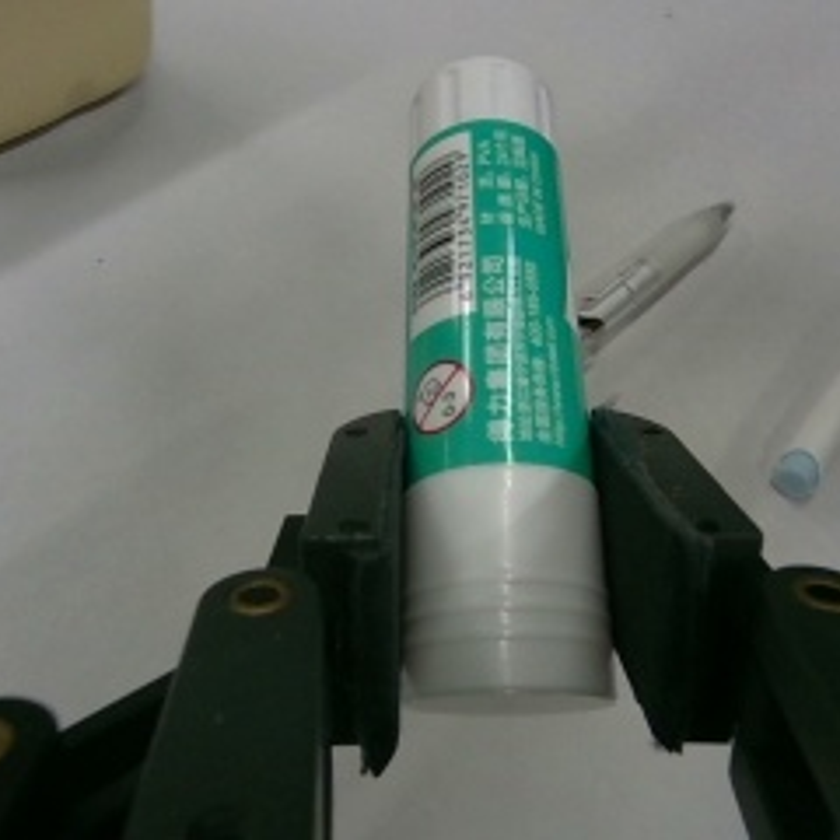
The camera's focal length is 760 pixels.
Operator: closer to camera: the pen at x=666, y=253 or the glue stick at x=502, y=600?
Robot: The glue stick.
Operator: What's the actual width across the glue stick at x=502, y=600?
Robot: 0.8in.
